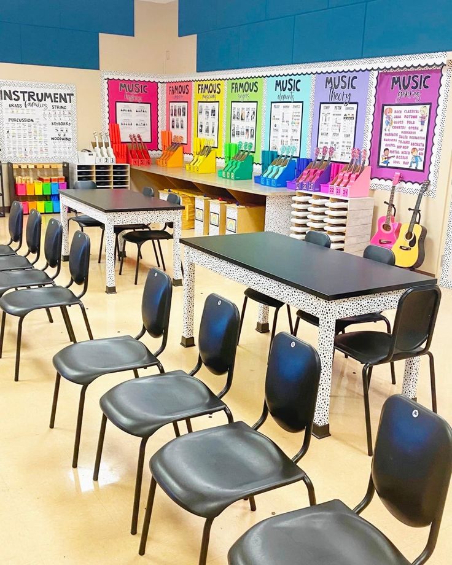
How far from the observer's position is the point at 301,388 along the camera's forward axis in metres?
2.10

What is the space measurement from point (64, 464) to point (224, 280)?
348 centimetres

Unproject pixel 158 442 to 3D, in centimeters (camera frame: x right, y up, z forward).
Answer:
(-34, -80, 296)

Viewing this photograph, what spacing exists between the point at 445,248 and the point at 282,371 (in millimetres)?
4375

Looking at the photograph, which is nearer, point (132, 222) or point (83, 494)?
point (83, 494)

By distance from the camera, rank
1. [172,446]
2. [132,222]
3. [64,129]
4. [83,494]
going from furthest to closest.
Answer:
1. [64,129]
2. [132,222]
3. [83,494]
4. [172,446]

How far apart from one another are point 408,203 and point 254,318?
255cm

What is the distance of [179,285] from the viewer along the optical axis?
5.78m

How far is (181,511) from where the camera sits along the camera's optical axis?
2447mm

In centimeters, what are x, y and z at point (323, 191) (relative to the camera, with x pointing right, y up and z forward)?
(114, 105, 686)

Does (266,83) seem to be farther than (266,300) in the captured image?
Yes

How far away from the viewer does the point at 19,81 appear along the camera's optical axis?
361 inches

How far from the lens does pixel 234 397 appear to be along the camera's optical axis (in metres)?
3.48

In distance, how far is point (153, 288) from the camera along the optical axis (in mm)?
3002

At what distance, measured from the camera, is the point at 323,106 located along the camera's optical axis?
7.27m

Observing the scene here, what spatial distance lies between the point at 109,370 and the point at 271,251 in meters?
1.51

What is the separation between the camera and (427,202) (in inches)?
242

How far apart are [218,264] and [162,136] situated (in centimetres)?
752

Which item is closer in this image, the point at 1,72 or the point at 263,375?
the point at 263,375

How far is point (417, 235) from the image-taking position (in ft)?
20.0

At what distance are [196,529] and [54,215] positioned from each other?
7660mm

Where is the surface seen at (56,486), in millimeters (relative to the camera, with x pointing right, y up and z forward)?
(-738, -890, 2578)

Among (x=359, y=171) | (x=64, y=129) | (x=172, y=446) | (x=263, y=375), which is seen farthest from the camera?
(x=64, y=129)
